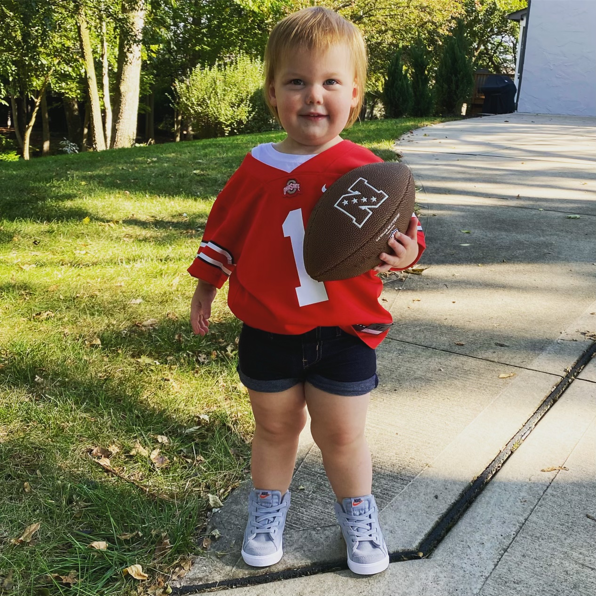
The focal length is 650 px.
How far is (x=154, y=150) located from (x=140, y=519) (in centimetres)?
982

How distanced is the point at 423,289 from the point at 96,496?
2666 mm

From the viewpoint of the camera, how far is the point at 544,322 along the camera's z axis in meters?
3.75

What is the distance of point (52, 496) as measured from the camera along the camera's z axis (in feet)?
7.68

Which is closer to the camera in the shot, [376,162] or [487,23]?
[376,162]

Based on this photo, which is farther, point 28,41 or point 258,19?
point 258,19

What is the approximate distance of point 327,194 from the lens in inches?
71.2

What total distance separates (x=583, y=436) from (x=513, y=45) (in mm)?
41825

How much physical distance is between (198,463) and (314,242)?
3.90 ft

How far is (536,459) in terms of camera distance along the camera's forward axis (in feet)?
8.20

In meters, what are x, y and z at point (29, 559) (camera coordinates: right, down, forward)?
(-0.85, 0.83, 2.05)

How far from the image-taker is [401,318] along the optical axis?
12.8 feet

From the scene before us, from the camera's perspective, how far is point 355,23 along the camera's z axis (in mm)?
23375

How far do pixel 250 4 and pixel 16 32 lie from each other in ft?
40.7

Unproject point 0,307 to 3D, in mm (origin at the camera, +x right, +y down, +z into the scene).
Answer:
(-1827, 59, 3975)

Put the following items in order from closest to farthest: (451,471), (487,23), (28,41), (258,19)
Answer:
1. (451,471)
2. (28,41)
3. (258,19)
4. (487,23)

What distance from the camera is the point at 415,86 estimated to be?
1661 cm

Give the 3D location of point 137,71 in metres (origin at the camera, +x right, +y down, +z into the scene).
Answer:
(-4.30, -6.05, 17.33)

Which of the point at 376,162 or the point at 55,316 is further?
the point at 55,316

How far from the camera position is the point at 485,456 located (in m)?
2.54

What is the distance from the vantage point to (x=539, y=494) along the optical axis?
7.54ft

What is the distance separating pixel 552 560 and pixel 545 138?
1023cm

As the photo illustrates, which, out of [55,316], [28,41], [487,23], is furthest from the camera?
[487,23]
